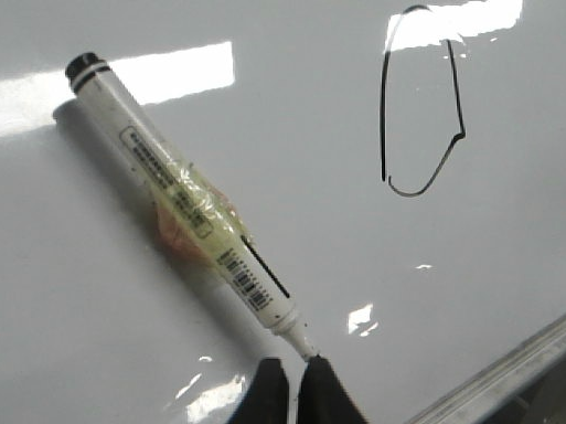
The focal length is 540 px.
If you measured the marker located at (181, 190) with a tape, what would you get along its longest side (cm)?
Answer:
Somewhere around 14cm.
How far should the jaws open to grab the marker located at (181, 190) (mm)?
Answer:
Something like 17mm.
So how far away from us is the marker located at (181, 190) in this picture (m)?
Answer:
The camera is 0.19m from the marker located at (181, 190).
